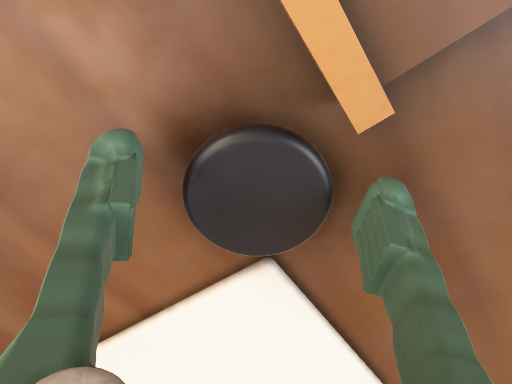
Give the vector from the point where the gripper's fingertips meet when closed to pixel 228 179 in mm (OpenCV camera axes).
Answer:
(-10, -3, -4)

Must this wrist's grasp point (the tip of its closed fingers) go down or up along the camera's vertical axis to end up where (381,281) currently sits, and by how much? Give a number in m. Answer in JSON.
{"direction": "down", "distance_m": 0.030}

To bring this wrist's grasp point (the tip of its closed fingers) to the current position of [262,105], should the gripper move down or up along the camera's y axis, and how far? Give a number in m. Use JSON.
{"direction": "up", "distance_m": 0.033}

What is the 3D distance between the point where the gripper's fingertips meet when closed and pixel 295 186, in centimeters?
1.5

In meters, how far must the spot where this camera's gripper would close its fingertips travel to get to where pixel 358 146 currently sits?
0.05

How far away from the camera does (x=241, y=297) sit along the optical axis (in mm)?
185

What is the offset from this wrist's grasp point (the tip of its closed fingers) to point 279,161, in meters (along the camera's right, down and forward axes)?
(0.009, -0.009, -0.008)

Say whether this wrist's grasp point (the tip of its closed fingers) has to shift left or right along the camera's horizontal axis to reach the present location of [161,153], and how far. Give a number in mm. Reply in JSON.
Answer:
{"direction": "left", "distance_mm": 41}

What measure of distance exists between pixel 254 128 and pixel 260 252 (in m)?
0.06

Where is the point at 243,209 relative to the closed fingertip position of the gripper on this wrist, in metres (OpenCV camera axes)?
(-0.005, 0.009, 0.003)

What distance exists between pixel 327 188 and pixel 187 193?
54 millimetres

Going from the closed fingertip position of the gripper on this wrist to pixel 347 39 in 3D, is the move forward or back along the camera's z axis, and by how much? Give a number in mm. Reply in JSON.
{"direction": "back", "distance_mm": 42}

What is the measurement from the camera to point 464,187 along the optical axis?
0.518ft

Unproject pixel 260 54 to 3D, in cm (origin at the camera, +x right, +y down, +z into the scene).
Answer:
(0.2, -5.1, 13.0)

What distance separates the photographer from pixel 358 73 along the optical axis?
0.10 meters

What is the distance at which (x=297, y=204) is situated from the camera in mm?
138

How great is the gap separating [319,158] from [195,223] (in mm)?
56

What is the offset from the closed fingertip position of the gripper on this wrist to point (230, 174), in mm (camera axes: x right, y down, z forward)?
(-9, -5, -5)

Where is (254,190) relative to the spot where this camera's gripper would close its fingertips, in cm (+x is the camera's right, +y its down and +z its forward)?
(0.0, 0.1, -0.1)

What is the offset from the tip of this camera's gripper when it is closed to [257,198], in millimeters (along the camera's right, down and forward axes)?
(1, 4, 1)
